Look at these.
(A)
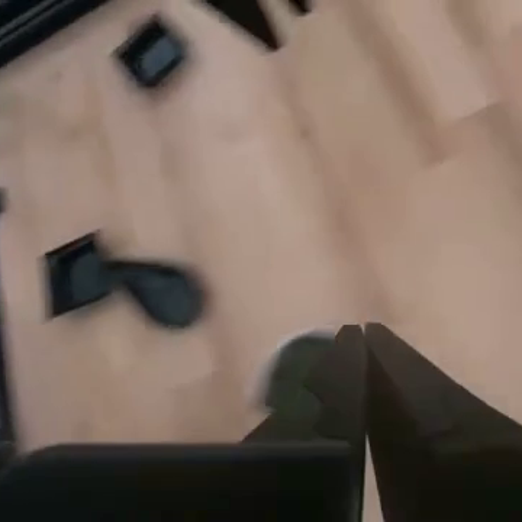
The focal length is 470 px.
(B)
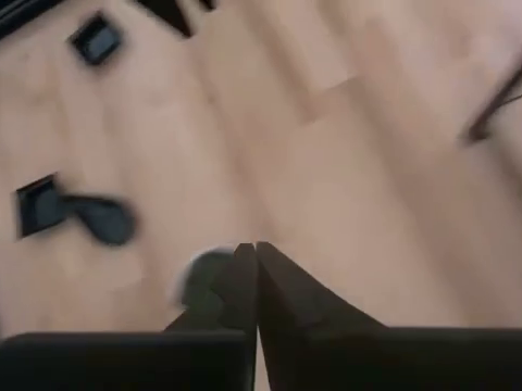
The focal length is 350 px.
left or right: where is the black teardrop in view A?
Left.
